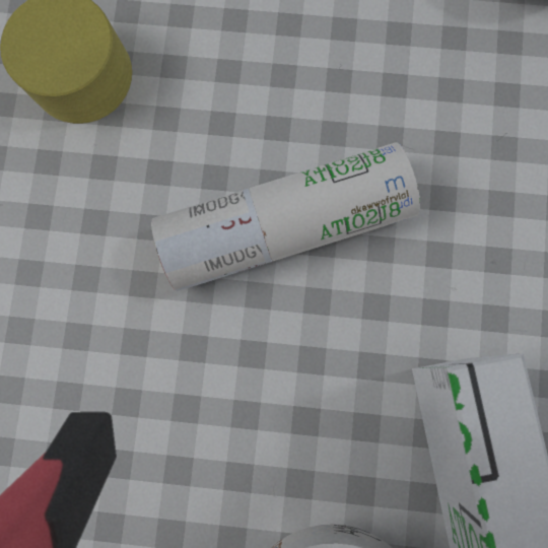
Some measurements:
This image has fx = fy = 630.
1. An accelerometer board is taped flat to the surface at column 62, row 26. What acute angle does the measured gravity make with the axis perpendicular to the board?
~0 degrees
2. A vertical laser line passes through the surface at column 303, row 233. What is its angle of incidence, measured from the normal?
~47 degrees
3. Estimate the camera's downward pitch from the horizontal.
~80 degrees
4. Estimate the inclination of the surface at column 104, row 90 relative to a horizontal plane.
~90 degrees
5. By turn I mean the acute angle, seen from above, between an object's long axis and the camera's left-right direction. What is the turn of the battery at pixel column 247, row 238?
~17 degrees
